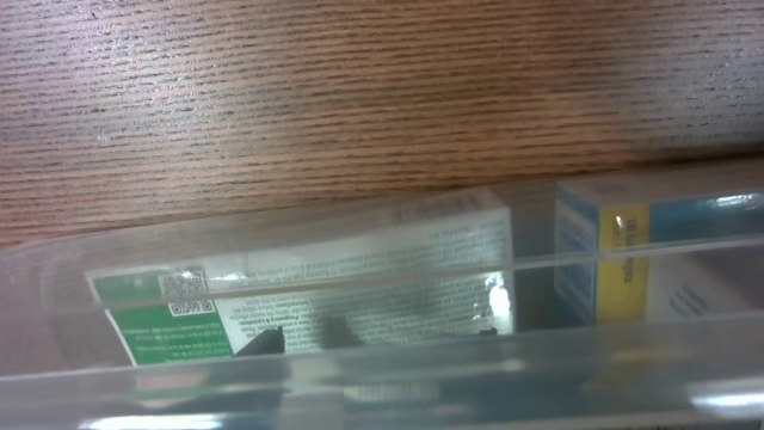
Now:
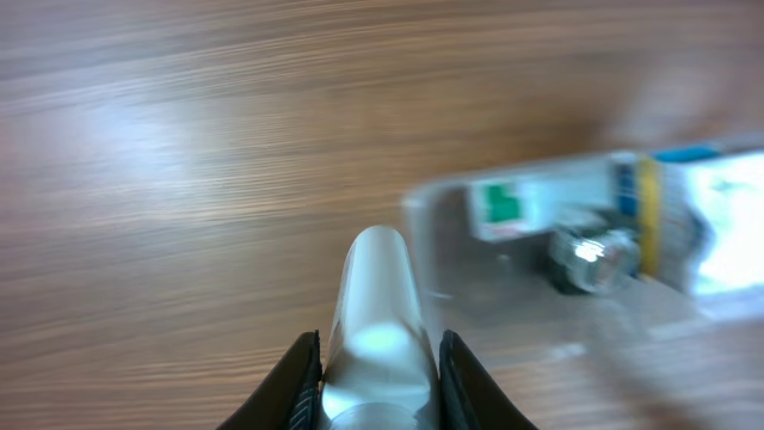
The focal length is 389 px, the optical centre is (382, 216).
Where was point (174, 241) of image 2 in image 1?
out of view
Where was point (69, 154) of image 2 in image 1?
out of view
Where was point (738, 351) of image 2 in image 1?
out of view
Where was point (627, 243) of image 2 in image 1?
out of view
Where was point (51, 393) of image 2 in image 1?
out of view
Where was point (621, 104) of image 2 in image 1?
[574, 30]
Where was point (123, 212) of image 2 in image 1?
out of view
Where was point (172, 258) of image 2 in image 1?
out of view
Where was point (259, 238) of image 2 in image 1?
out of view
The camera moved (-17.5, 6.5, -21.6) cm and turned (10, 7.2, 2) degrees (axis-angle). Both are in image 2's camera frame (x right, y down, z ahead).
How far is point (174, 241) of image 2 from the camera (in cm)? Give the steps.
Match in image 1: out of view, so can't triangulate
Depth by eye ≈ 32.5 cm
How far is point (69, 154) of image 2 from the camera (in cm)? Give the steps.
Match in image 1: out of view, so can't triangulate
Depth by eye ≈ 30.8 cm
